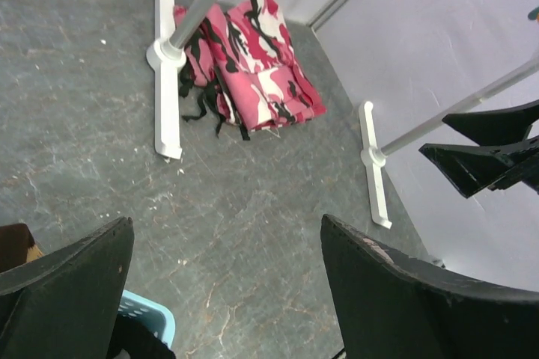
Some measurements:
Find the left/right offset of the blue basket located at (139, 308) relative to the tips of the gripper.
Left: 79 millimetres
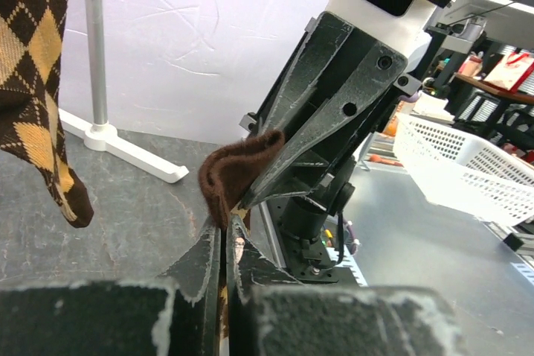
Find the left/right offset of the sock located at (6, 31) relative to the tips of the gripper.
Left: 143 millimetres
